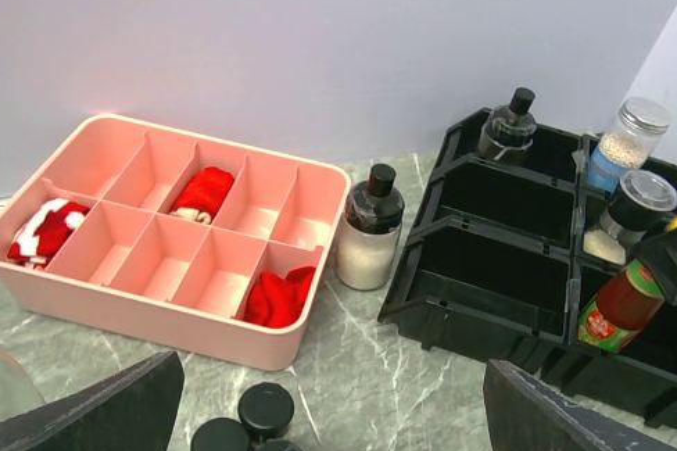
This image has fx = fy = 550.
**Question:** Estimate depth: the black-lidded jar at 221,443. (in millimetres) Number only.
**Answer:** 371

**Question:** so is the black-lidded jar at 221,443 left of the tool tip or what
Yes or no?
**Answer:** yes

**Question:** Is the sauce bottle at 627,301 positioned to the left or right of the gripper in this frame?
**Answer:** right

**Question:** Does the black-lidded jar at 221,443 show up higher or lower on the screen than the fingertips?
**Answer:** lower

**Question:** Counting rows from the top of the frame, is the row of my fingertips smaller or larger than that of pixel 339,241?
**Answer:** larger

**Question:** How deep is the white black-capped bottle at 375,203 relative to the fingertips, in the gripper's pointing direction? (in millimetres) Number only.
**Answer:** 331

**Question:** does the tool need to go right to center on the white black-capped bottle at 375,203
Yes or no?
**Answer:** yes

